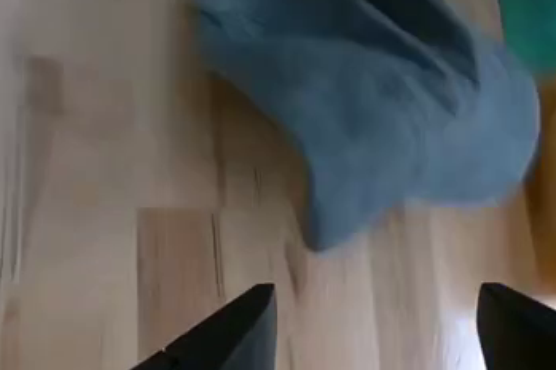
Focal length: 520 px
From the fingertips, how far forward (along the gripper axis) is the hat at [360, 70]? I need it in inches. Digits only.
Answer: 5.8
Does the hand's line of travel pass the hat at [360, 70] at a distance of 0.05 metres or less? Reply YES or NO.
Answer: YES.
